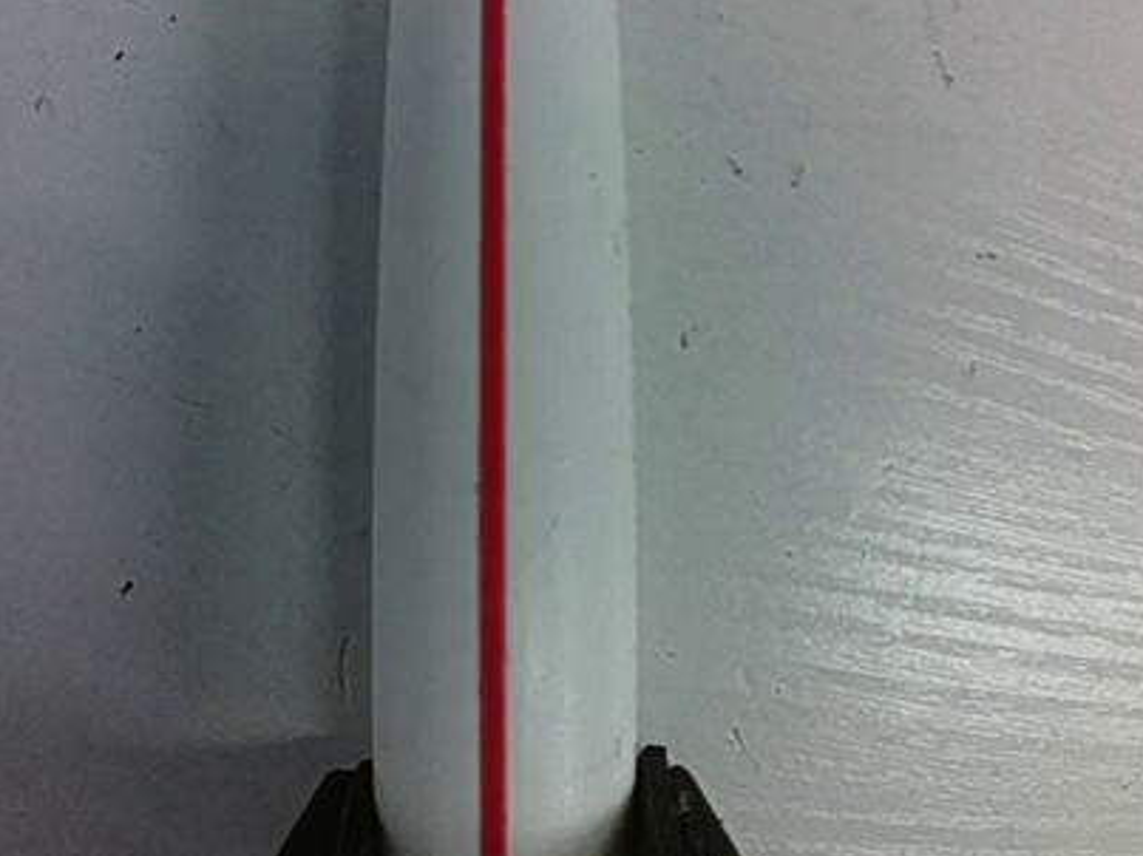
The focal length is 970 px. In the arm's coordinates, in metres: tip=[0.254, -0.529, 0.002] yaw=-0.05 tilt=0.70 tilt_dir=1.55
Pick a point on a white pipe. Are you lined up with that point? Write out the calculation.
White pipe: pixel (571, 457)
Spot straight below the gripper: (521, 797)
Gap right in the picture ≈ 0.005 m
Gap up in the picture ≈ 0.037 m
Picture right, in the arm's axes = (cos(yaw), sin(yaw)) = (cos(-0.05), sin(-0.05)) = (0.999, -0.050)
Picture up, in the arm's axes = (-sin(yaw), cos(yaw)) = (0.050, 0.999)
Move = gap right * picture right + gap up * picture up = 0.005 * (0.999, -0.050) + 0.037 * (0.050, 0.999) = (0.007, 0.037) m
New position = tip + move = (0.254, -0.529) + (0.007, 0.037) = (0.261, -0.492) m
Distance to move = sqrt(0.007^2 + 0.037^2) = 0.038 m
Lined up (within 0.02 m)? 0.038 >= 0.02, so no
